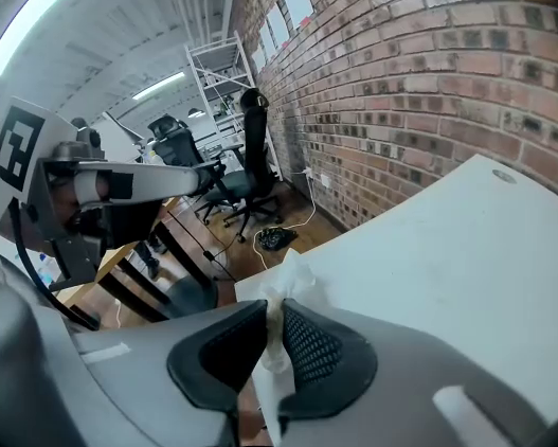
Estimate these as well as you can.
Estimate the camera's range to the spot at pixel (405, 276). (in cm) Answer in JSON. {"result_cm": 11.2}
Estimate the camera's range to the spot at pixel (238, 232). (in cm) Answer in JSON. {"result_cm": 145.5}
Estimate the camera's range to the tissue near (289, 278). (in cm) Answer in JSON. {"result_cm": 12.4}
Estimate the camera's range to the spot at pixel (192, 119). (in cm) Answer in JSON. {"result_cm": 376.5}
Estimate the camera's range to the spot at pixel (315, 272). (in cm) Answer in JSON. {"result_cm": 14.3}
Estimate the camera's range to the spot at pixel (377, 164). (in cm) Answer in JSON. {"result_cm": 60.7}
